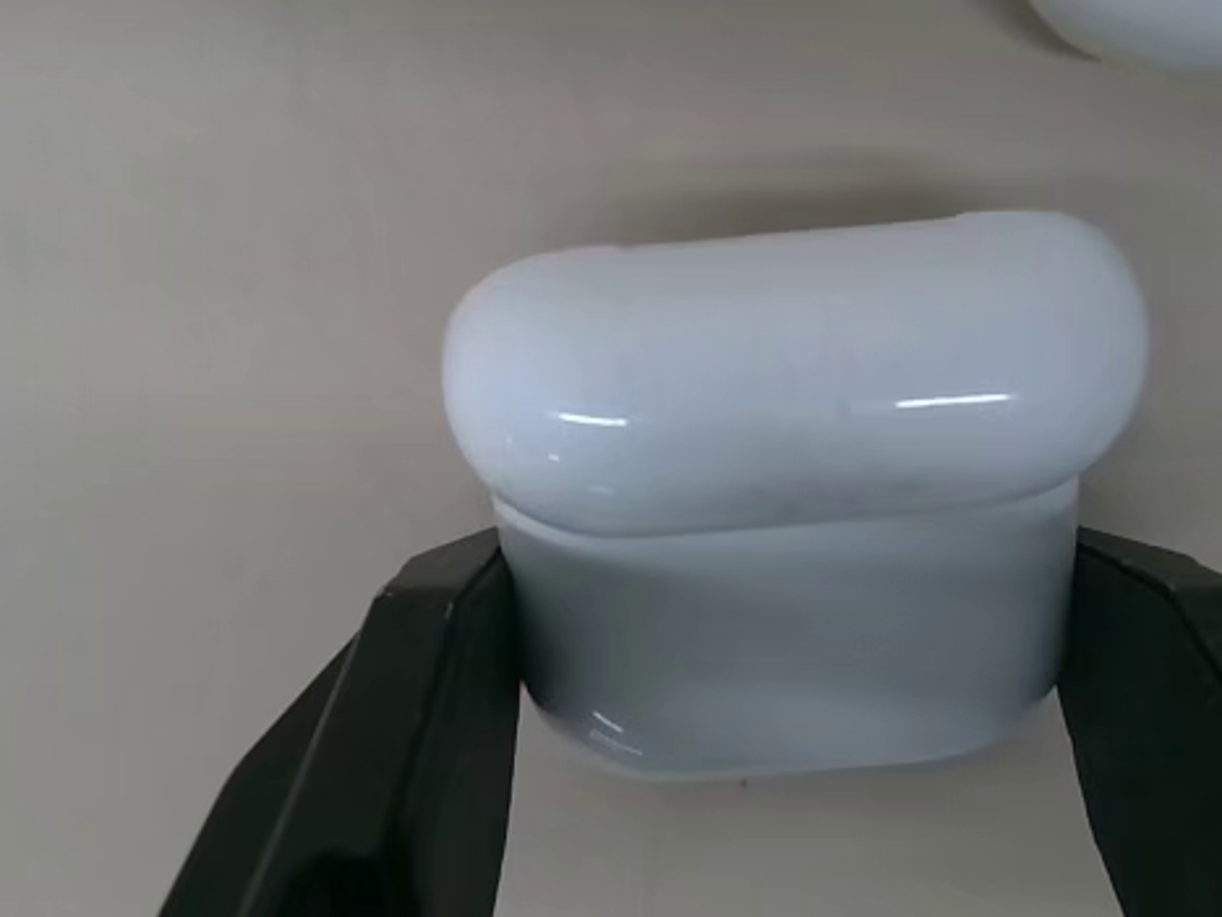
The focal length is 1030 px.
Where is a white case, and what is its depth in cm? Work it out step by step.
Location: (795, 518)
Endpoints: (499, 528), (1079, 476)
Size in pixels = sqrt((1079 - 499)^2 + (528 - 476)^2) = 582 px
Actual size ≈ 4.6 cm
Distance from the camera = focal length * actual size / size in pixels = 1030 * 4.6 / 582 = 8.1 cm
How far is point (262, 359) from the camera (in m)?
0.098
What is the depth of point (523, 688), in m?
0.103
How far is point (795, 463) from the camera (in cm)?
7.5
